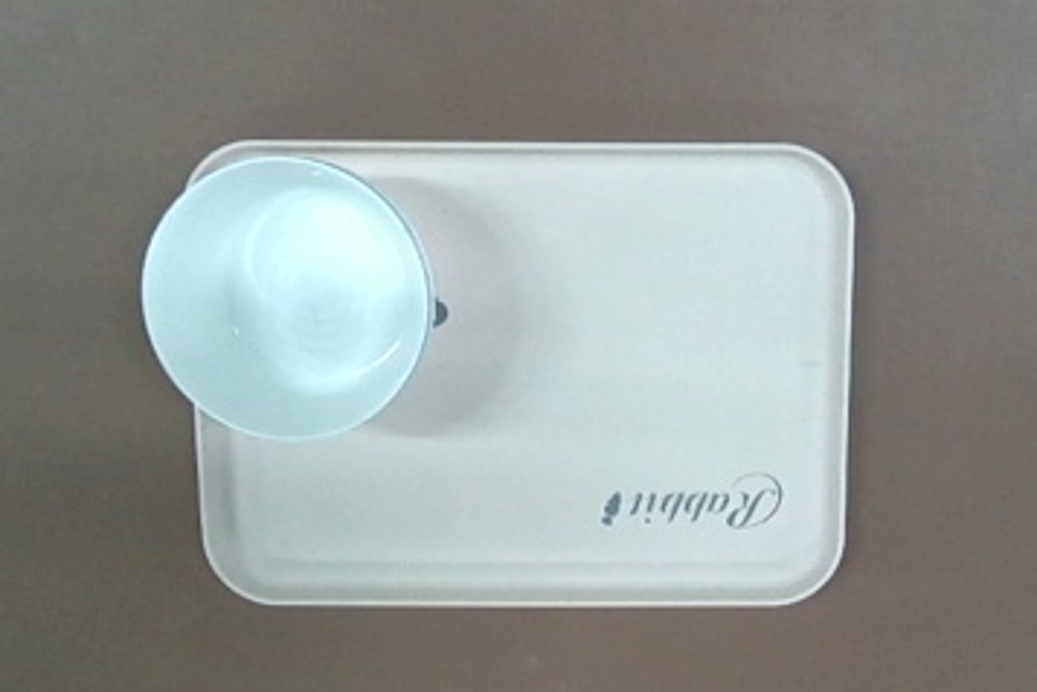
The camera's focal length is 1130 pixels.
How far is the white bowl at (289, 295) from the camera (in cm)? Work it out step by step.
Actual span ≈ 11.9 cm
Edge pixels: (289, 158), (289, 437)
Span in pixels = 437 - 158 = 279 px
Distance = focal length × actual span / span in pixels = 1130 × 11.9 / 279 = 48.2 cm
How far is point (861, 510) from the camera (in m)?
0.55
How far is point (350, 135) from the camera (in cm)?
51.3
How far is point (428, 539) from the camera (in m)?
0.54
